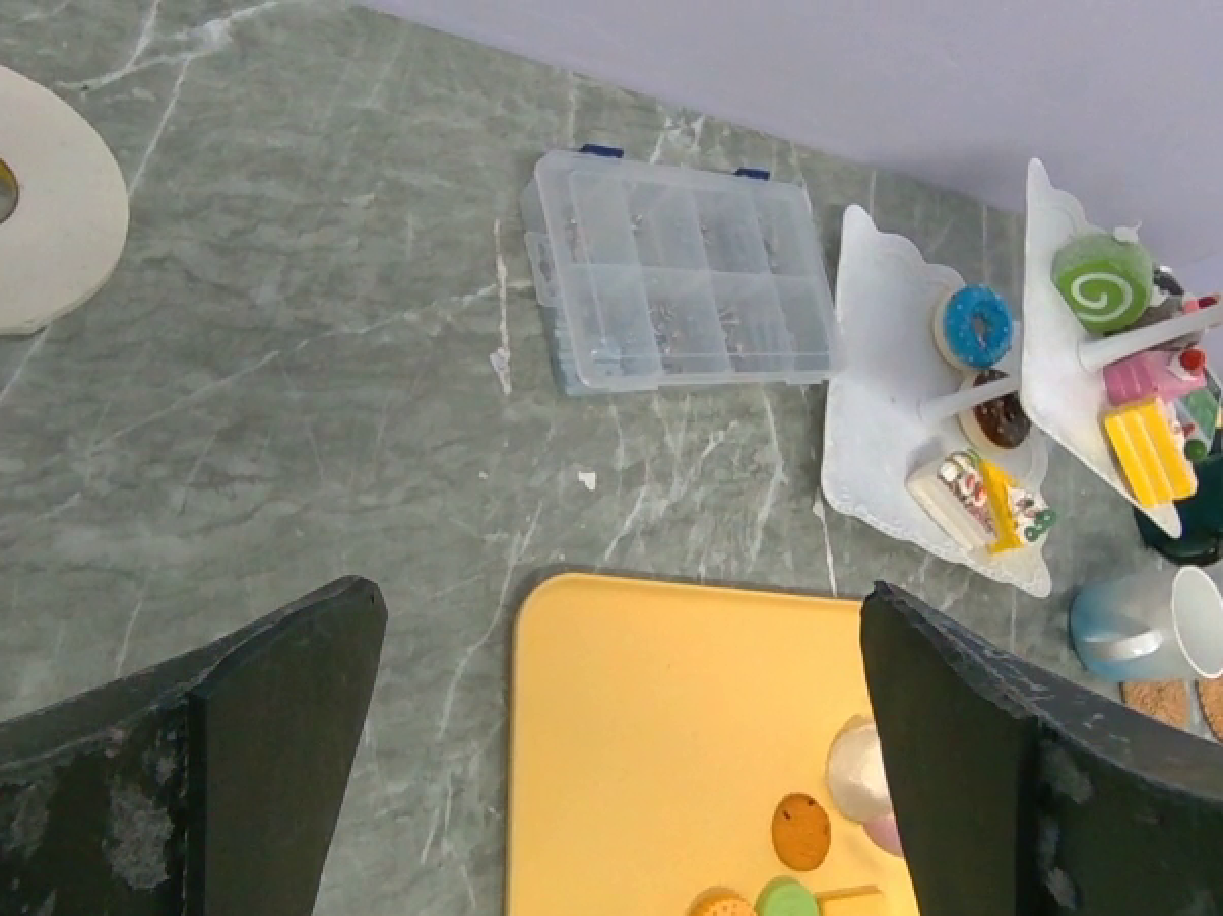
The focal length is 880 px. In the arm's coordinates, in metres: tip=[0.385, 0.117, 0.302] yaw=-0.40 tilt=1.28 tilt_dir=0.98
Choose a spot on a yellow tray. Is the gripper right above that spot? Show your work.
Yellow tray: pixel (687, 685)
Spot straight below the gripper: (284, 713)
Error right in the image ≈ 0.213 m
Error up in the image ≈ 0.027 m
Image right, in the arm's axes = (cos(yaw), sin(yaw)) = (cos(-0.40), sin(-0.40)) = (0.921, -0.389)
Image up, in the arm's axes = (-sin(yaw), cos(yaw)) = (0.389, 0.921)
Move = error right * image right + error up * image up = 0.213 * (0.921, -0.389) + 0.027 * (0.389, 0.921) = (0.207, -0.058) m
Target = tip + move = (0.385, 0.117) + (0.207, -0.058) = (0.592, 0.059) m
Length of the move = sqrt(0.207^2 + (-0.058)^2) = 0.215 m
Lined up (within 0.02 m)? 0.215 >= 0.02, so no
